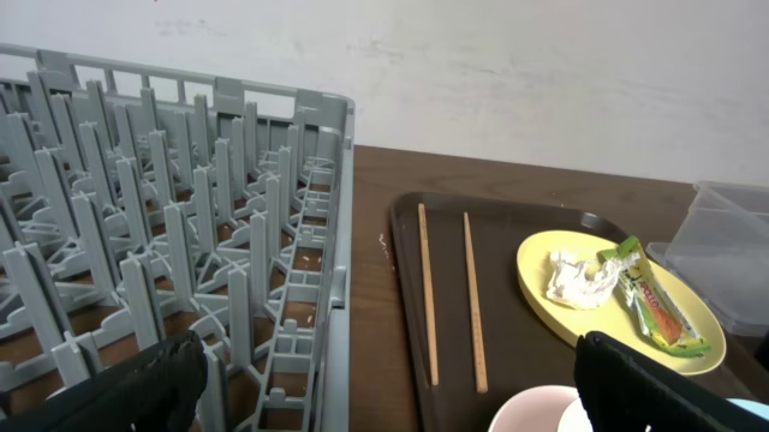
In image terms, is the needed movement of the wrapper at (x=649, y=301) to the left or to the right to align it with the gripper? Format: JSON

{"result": "left"}

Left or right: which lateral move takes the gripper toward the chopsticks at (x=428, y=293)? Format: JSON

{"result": "right"}

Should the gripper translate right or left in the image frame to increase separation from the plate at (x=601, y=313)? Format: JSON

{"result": "left"}

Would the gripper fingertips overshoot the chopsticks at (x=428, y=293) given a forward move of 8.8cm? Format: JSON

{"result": false}

